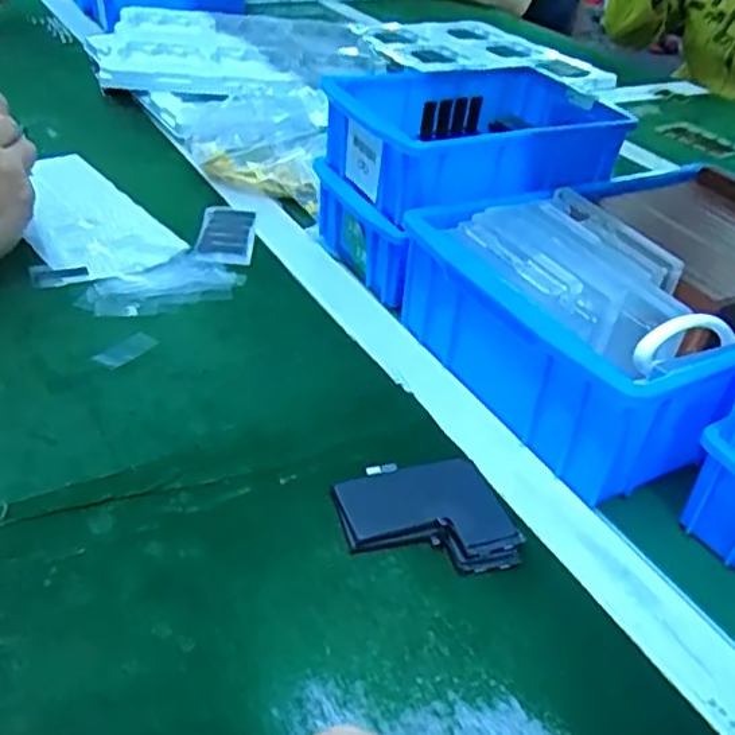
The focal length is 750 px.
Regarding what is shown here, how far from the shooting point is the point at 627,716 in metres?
0.300

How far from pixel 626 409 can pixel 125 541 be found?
240 mm

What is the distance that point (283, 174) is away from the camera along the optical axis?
2.163 feet

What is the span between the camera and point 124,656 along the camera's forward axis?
0.300m

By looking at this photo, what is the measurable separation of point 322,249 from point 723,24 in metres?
1.007

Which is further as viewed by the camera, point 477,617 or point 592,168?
point 592,168

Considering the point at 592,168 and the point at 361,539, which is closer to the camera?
the point at 361,539

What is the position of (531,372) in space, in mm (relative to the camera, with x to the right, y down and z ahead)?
(87, 3, 401)

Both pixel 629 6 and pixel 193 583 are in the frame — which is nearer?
pixel 193 583

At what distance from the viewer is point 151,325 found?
491 mm

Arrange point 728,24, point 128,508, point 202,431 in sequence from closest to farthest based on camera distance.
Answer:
point 128,508
point 202,431
point 728,24

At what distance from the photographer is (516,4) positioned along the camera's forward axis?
1548 millimetres

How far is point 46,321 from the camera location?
479 millimetres

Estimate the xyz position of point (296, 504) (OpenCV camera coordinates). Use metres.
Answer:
(-0.035, 0.068, 0.375)

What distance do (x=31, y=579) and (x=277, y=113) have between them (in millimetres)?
451

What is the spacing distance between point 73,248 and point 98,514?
0.284 m

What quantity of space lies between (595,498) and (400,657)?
0.459 feet

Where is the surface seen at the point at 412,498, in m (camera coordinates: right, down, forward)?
(0.022, 0.065, 0.374)

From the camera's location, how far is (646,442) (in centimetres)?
38.0

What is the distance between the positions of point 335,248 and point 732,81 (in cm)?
97.2

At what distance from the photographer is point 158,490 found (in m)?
0.372

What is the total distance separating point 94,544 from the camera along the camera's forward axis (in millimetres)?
342

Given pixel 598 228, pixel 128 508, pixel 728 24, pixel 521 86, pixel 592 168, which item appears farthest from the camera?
pixel 728 24
